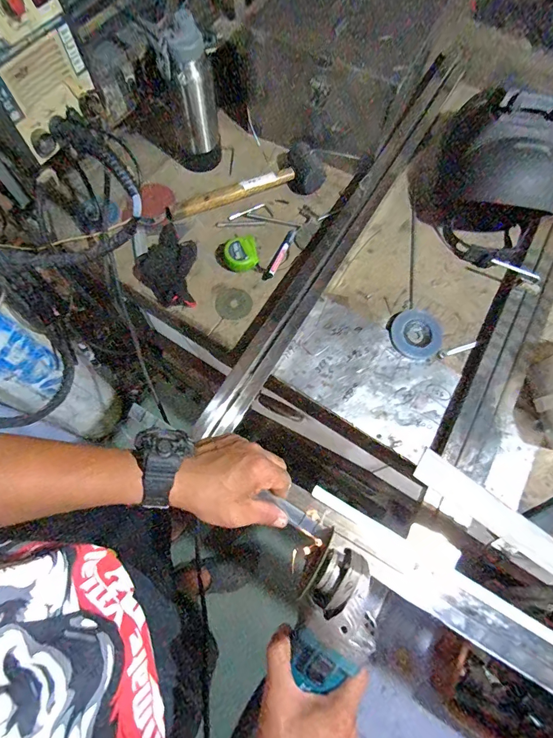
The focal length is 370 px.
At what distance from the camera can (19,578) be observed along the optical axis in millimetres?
255

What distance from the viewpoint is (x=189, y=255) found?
29.71 inches

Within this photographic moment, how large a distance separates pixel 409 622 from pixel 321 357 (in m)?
1.032

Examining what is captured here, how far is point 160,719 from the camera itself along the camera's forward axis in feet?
1.161

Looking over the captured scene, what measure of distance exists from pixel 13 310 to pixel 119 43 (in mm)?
540

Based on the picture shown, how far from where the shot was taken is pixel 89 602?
0.328 m

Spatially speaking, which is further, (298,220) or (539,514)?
(298,220)

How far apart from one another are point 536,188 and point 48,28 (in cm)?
79.0

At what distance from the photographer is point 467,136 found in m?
0.749

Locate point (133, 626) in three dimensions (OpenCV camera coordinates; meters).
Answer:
(-0.138, 0.248, 0.361)

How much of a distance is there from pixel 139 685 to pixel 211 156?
90.4cm

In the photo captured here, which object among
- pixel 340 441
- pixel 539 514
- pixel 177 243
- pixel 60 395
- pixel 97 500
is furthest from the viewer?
pixel 60 395

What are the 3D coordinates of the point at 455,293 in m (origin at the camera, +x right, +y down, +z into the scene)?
(0.358, -0.150, 0.748)

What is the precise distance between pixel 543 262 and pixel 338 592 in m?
0.727

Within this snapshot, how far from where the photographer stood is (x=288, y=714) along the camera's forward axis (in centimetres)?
33.5

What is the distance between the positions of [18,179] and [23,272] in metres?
0.161

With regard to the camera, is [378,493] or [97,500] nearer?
[97,500]

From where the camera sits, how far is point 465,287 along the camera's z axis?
0.756 metres

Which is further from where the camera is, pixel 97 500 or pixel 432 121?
pixel 432 121

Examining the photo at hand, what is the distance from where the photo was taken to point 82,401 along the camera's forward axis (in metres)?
1.111

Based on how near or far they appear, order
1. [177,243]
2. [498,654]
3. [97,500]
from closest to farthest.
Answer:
[97,500] < [498,654] < [177,243]

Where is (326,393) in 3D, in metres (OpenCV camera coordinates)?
(0.089, 0.043, 0.666)

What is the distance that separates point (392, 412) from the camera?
655 mm
